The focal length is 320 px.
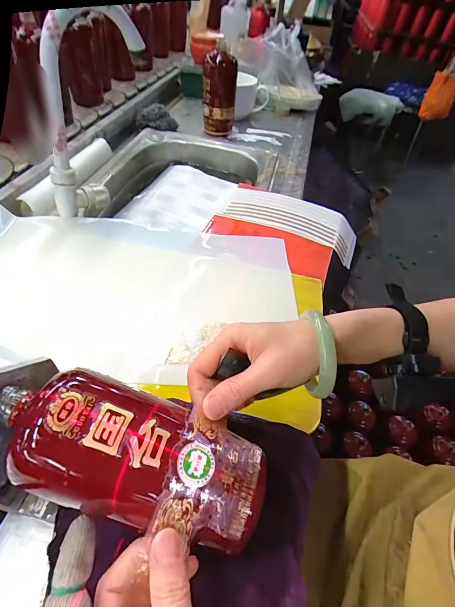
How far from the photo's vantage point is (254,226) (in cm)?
56.3

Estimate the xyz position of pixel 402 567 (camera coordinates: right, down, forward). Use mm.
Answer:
(161, 242, 296)

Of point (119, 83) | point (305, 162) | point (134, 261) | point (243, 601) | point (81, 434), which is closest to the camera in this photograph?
point (81, 434)

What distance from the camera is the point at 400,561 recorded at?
0.299 m

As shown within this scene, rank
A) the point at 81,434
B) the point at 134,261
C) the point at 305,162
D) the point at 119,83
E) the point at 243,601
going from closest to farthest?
the point at 81,434 → the point at 243,601 → the point at 134,261 → the point at 305,162 → the point at 119,83

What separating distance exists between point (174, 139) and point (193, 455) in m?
0.772

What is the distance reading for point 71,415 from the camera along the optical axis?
195 millimetres

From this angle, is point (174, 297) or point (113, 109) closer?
point (174, 297)

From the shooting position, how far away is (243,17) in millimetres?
1138

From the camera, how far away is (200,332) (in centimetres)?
40.1

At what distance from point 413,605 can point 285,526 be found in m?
0.091

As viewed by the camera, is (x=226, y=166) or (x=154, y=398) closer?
(x=154, y=398)

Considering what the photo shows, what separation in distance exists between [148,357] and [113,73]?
0.818 meters

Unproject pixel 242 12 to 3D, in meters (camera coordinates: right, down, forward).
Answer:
(0.054, -1.015, 1.126)

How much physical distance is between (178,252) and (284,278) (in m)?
0.173

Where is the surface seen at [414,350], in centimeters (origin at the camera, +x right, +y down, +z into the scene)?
(17.0, 4.3, 29.3)

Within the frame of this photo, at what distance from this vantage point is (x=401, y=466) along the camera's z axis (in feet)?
1.420

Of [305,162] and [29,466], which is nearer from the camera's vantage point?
[29,466]

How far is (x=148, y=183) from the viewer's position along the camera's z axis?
732 millimetres

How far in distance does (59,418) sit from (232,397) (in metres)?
0.116

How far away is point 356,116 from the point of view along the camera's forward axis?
2.320m

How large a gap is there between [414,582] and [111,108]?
98.0 centimetres

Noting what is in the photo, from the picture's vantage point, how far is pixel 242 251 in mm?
518
